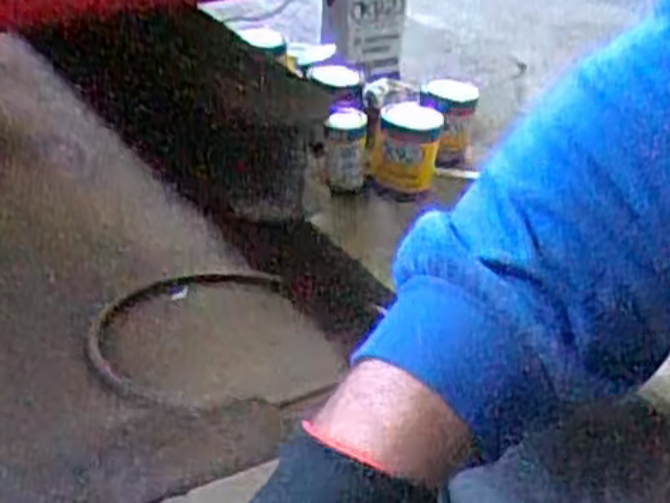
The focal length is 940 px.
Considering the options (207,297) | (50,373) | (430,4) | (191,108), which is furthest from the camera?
(430,4)

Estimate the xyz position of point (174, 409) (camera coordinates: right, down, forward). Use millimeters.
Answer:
(-211, 207, 1240)

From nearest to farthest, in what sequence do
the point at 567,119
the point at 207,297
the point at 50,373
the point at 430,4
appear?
1. the point at 567,119
2. the point at 50,373
3. the point at 207,297
4. the point at 430,4

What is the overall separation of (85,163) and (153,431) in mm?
733

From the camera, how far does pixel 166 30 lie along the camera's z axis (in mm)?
1208

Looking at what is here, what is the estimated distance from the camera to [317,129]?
4.882ft

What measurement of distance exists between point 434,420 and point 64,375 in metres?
0.947

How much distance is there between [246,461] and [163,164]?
0.582 meters

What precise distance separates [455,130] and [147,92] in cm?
56.6

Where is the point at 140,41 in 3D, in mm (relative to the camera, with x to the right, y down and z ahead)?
(-247, -266, 1223)

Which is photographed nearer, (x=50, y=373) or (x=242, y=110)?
(x=50, y=373)

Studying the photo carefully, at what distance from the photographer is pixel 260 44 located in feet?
5.860

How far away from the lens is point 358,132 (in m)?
1.536

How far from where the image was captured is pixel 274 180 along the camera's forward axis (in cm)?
148.8

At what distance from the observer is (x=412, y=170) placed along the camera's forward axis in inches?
64.50

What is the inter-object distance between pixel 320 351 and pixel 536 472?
1.183m

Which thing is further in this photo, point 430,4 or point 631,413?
point 430,4

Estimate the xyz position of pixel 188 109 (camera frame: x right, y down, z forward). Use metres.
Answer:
(-0.212, -0.206, 1.388)

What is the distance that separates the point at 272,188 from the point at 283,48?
413mm

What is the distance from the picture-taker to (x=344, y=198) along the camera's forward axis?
5.070 feet

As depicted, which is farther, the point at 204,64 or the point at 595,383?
the point at 204,64

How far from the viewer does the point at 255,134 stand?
4.779ft

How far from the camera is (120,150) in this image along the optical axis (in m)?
1.636
